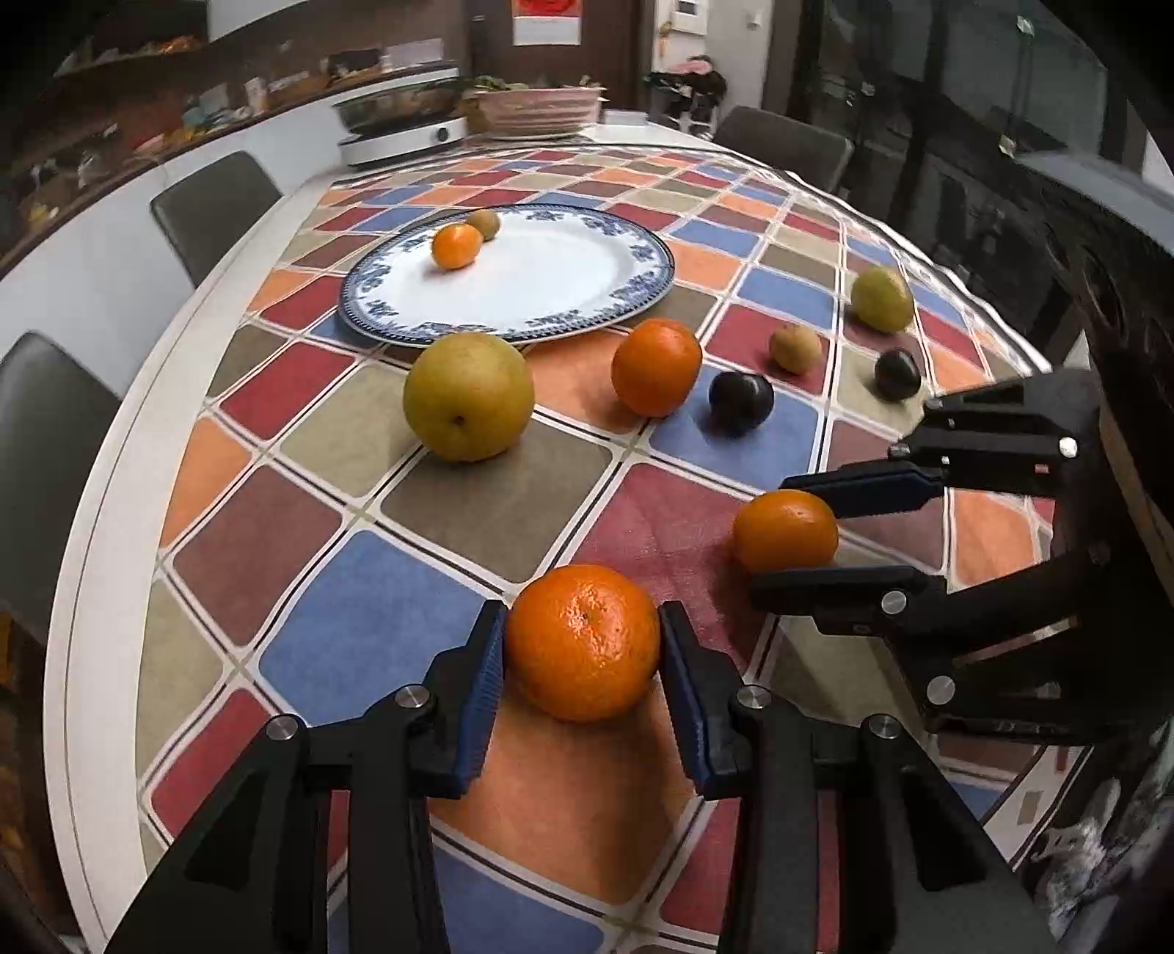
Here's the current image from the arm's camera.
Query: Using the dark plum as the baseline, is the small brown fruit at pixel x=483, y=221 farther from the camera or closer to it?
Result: Farther
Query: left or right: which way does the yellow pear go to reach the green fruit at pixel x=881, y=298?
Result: Right
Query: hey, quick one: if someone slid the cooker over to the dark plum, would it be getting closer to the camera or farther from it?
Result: Closer
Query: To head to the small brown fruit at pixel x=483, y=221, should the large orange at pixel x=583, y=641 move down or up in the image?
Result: Up
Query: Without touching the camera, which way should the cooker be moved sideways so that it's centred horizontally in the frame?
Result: Right
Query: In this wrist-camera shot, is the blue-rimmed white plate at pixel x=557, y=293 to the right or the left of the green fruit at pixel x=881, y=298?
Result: Left
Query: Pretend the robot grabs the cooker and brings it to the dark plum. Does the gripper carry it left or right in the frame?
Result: Right
